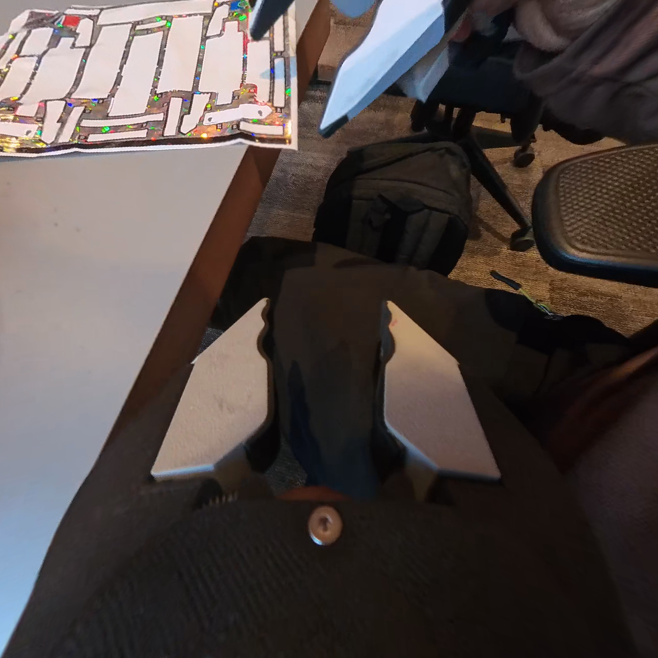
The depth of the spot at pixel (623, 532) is 4 inches.
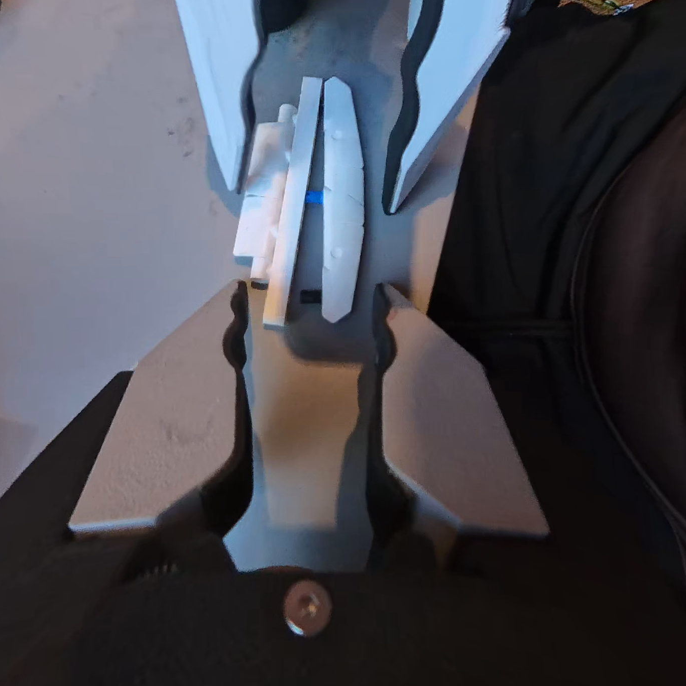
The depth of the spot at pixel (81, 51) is 6 inches.
